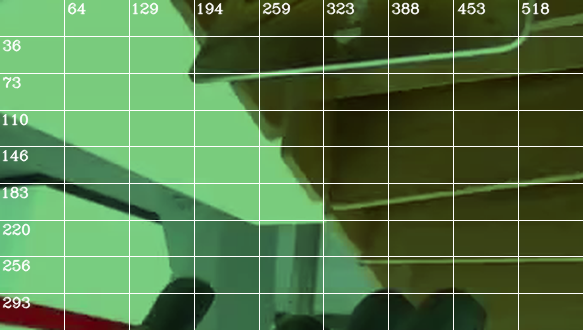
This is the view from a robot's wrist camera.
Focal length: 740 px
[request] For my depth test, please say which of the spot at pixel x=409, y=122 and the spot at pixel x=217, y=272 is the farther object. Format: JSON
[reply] {"value": "spot at pixel x=217, y=272"}
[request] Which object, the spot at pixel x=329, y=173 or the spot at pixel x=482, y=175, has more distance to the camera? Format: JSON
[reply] {"value": "spot at pixel x=329, y=173"}
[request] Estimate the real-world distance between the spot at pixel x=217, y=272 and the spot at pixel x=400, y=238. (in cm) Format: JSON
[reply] {"value_cm": 127.9}
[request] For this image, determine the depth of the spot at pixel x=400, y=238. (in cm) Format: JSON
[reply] {"value_cm": 21.4}
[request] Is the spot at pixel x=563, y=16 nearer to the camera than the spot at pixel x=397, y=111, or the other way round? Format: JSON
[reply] {"value": "spot at pixel x=563, y=16"}
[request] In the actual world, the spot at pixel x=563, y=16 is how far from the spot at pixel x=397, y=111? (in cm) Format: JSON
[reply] {"value_cm": 6.8}
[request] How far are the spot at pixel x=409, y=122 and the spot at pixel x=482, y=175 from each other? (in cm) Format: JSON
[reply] {"value_cm": 2.7}
